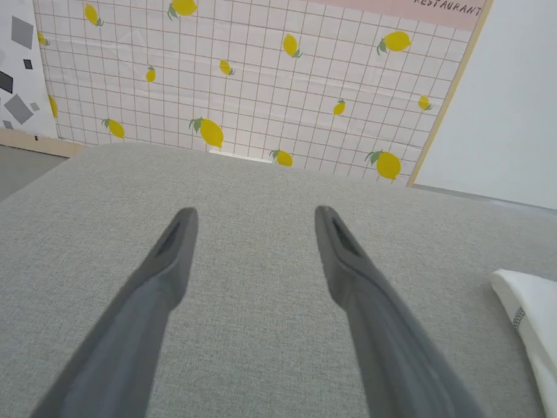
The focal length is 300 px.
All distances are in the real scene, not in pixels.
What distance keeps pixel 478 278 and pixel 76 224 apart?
0.421 metres

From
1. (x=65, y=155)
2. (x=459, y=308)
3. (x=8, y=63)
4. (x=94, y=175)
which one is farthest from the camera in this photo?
(x=65, y=155)

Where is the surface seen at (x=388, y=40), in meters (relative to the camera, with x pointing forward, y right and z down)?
(0.837, 0.300, -0.460)

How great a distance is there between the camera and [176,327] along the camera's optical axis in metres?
0.224

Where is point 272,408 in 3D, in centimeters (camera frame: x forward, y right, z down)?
(19.6, -0.4, 12.7)

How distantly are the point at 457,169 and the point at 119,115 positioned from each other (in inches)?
49.65

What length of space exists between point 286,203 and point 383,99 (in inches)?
26.98

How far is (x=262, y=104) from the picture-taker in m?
0.943

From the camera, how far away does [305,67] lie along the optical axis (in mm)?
880

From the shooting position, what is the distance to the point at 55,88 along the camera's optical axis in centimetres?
93.2

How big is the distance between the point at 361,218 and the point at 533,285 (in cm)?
17.2

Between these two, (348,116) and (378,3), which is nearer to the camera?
(378,3)

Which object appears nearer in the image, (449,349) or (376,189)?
(449,349)

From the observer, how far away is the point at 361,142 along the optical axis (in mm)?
996

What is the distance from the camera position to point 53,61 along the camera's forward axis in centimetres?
88.1

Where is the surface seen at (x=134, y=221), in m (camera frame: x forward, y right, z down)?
(0.310, -0.154, 0.014)

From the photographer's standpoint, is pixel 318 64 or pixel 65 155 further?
pixel 65 155

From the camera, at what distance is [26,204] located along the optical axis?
304mm

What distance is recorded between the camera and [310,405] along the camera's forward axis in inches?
7.96

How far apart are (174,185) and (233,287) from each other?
0.185 meters

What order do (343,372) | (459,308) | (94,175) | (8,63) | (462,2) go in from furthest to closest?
(8,63) > (462,2) > (94,175) > (459,308) > (343,372)

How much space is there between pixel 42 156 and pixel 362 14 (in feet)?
4.033

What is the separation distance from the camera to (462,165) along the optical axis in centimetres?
120.5
